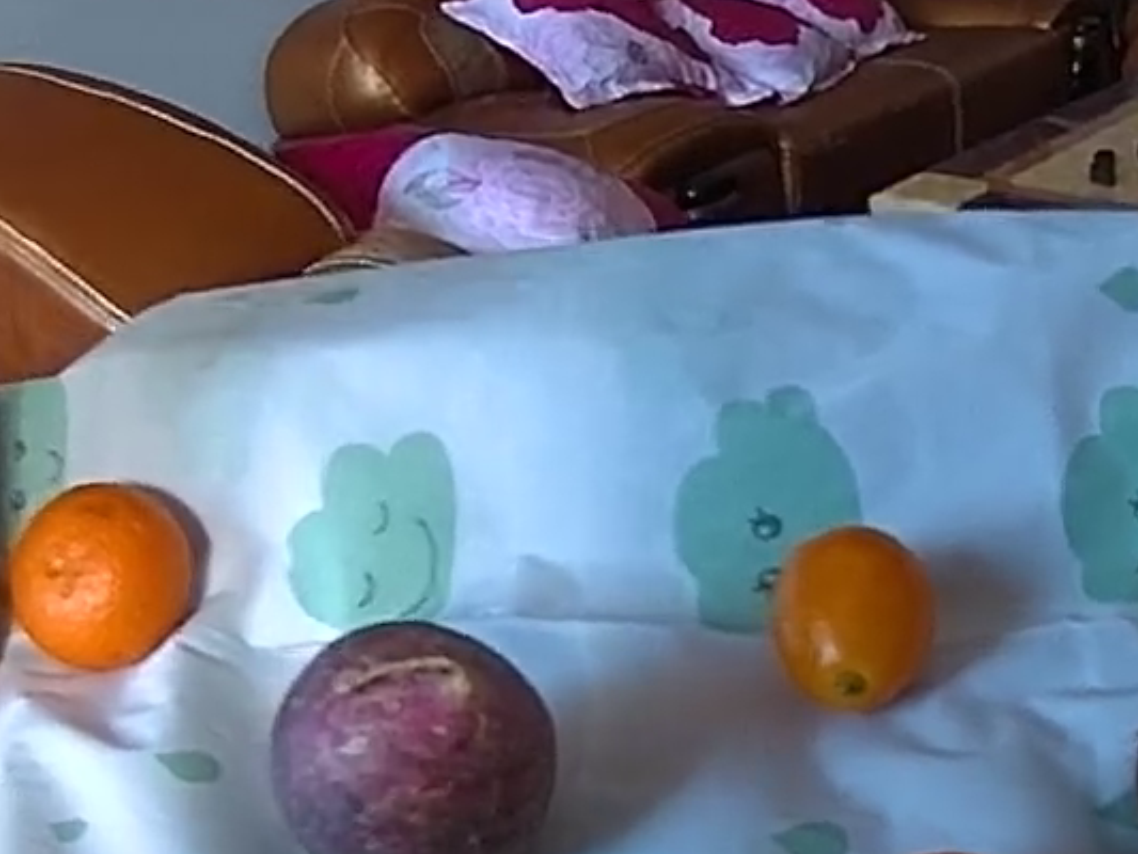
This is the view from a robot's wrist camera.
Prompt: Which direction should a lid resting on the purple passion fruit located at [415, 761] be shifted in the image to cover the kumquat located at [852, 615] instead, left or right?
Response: Right

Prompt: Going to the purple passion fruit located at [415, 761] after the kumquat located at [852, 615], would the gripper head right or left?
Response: Left

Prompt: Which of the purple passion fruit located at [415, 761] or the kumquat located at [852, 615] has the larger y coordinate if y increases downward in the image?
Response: The purple passion fruit

